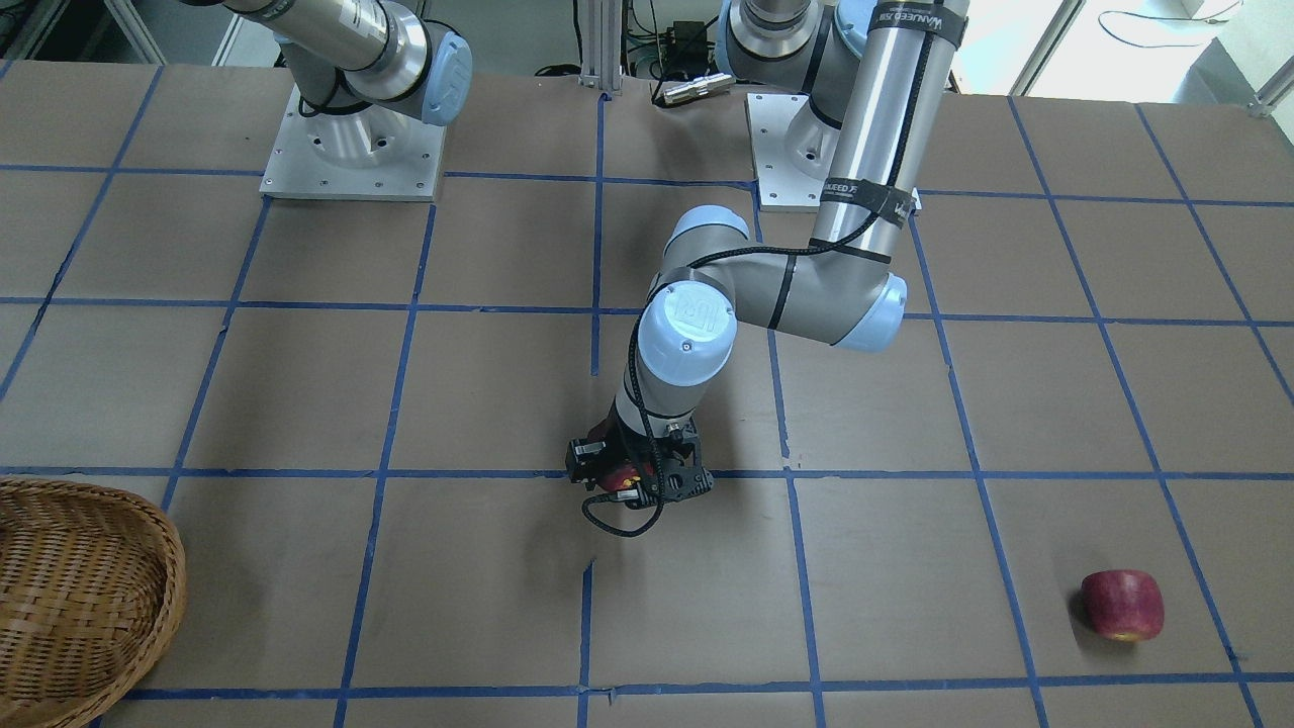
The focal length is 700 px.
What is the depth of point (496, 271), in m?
0.998
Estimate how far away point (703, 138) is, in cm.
114.2
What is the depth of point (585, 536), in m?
0.815
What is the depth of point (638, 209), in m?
1.071
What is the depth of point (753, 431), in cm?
89.5
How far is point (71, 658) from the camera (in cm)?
71.1
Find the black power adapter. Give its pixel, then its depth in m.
(685, 48), 2.232 m
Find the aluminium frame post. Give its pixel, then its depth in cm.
(601, 19), 108.6 cm
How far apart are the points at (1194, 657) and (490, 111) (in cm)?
119.9
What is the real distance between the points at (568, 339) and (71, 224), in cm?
73.0
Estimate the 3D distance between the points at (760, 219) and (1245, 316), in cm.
71.5
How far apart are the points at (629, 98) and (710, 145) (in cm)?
16.6
